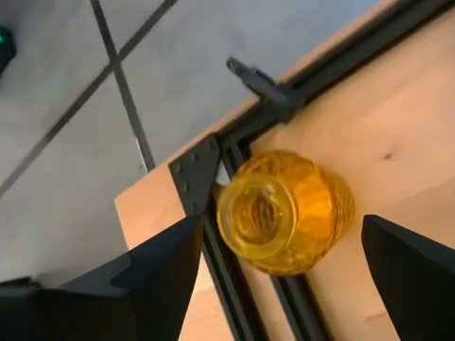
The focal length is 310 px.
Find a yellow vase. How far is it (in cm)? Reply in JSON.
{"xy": [286, 208], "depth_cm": 15.5}
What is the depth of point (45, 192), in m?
2.040
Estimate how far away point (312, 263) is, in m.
0.167
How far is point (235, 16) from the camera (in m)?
1.300
